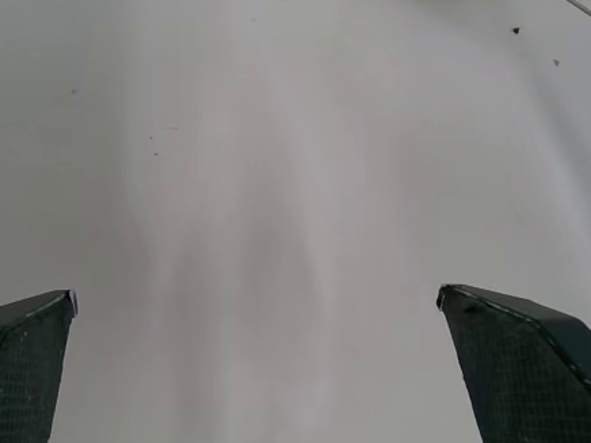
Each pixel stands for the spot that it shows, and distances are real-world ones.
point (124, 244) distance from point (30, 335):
0.088 metres.
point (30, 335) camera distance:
0.075 metres.
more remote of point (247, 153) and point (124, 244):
Point (247, 153).
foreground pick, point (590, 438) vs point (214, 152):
Point (590, 438).
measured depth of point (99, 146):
0.177 metres.
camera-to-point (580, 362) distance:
0.069 metres.
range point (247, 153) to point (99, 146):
0.052 metres.
